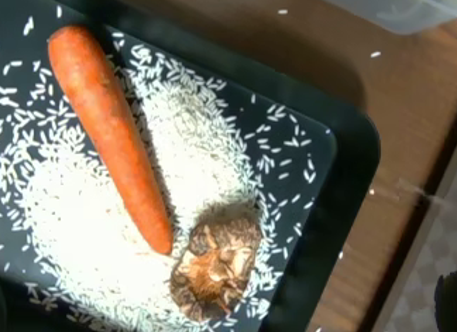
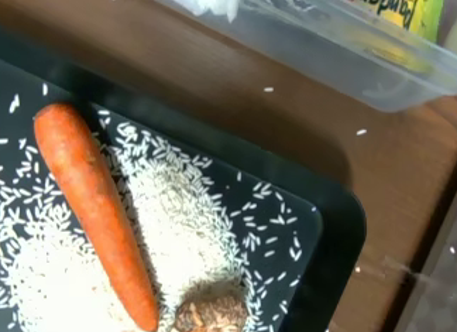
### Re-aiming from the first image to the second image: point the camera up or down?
up

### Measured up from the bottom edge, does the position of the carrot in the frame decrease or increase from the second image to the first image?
increase

